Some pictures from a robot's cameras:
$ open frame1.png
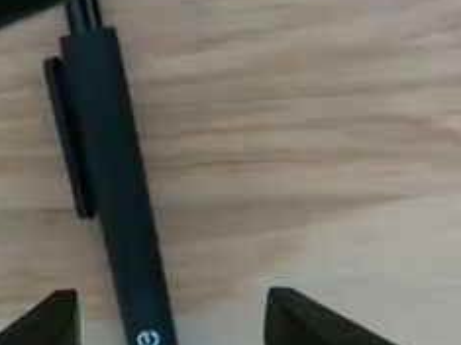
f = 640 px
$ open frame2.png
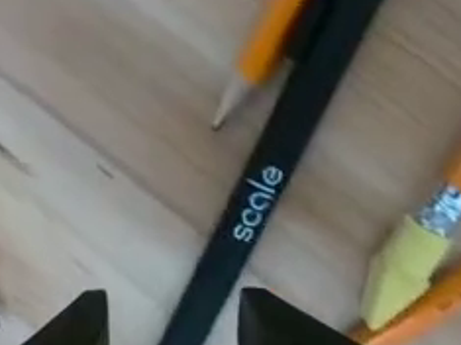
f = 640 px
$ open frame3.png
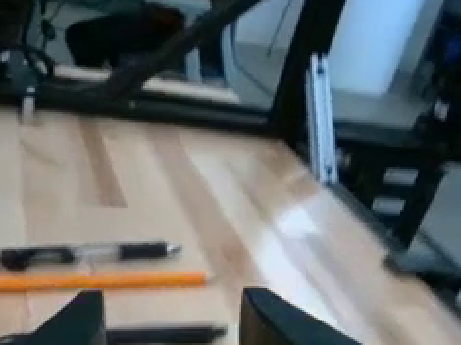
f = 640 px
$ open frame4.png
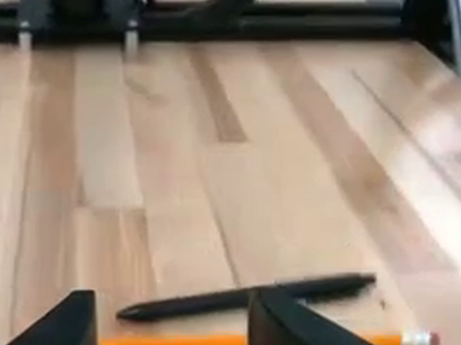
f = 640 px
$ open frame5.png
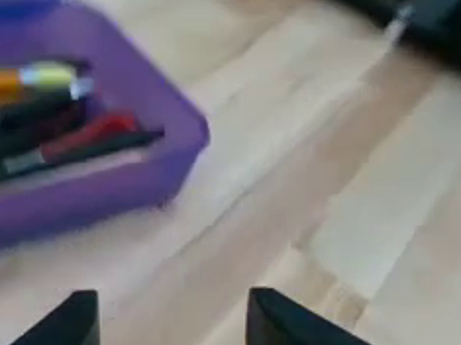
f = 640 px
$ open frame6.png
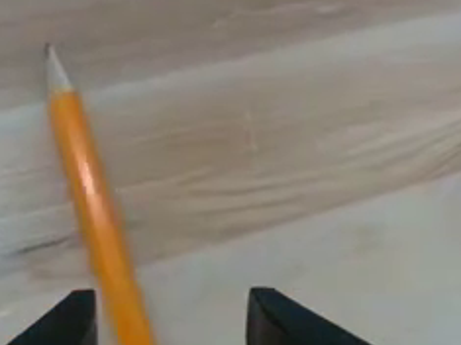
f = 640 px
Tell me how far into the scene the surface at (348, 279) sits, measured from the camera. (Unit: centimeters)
15.5

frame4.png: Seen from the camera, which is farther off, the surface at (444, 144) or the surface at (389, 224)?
surface at (444, 144)

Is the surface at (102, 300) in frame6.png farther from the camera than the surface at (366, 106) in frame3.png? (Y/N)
N.

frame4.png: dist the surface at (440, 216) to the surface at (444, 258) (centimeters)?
4.4

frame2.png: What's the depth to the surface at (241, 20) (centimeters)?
14.1

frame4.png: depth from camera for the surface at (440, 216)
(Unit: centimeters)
43.8

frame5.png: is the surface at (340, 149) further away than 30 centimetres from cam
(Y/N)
Y.

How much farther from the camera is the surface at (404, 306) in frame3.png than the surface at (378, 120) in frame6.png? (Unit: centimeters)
33.5

